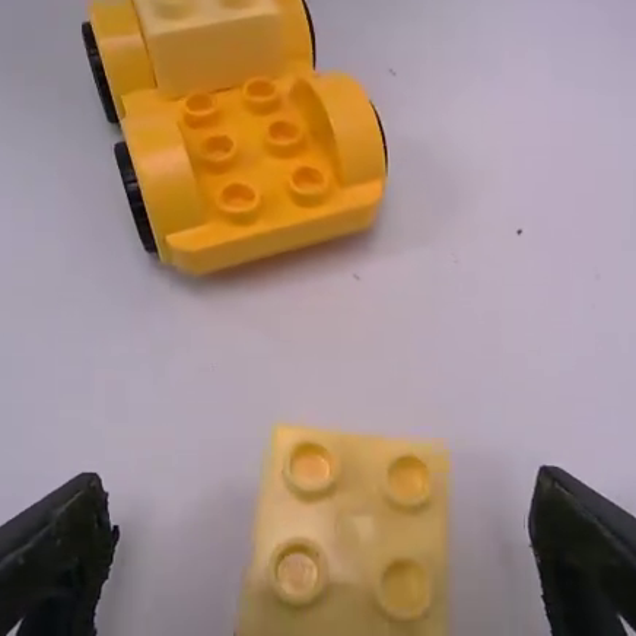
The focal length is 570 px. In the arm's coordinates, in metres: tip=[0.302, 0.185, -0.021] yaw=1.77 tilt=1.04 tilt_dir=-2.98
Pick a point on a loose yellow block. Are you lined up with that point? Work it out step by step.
Loose yellow block: pixel (352, 525)
Going straight down, the gripper lands at: (320, 502)
Gap right in the picture ~ 0.004 m
Gap up in the picture ~ -0.005 m
Picture right, in the arm's axes = (cos(yaw), sin(yaw)) = (cos(1.77), sin(1.77)) = (-0.198, 0.980)
Picture up, in the arm's axes = (-sin(yaw), cos(yaw)) = (-0.980, -0.198)
Move = gap right * picture right + gap up * picture up = 0.004 * (-0.198, 0.980) + (-0.005) * (-0.980, -0.198) = (0.004, 0.005) m
New position = tip + move = (0.302, 0.185) + (0.004, 0.005) = (0.306, 0.190) m
Distance to move = sqrt(0.004**2 + 0.005**2) = 0.006 m
Lined up (within 0.02 m)? 0.006 < 0.02, so yes
